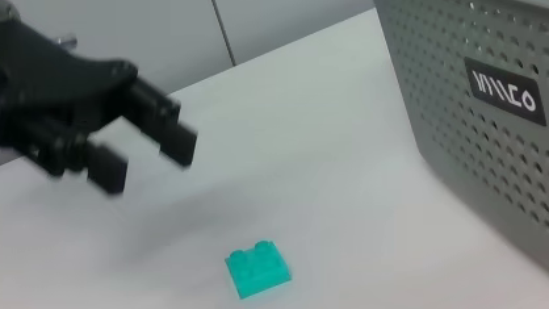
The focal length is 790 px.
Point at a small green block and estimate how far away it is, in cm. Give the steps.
Pixel: (259, 267)
Endpoints: (233, 277), (282, 258)
Apparent span = sqrt((282 - 233)**2 + (277 - 258)**2) = 53 px
Physical span ~ 3.1 cm
Depth = focal length * physical span / apparent span = 790 * 3.1 / 53 = 46.2 cm
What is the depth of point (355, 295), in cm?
43.2
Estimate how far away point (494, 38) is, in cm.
35.0
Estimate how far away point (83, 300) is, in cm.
52.0
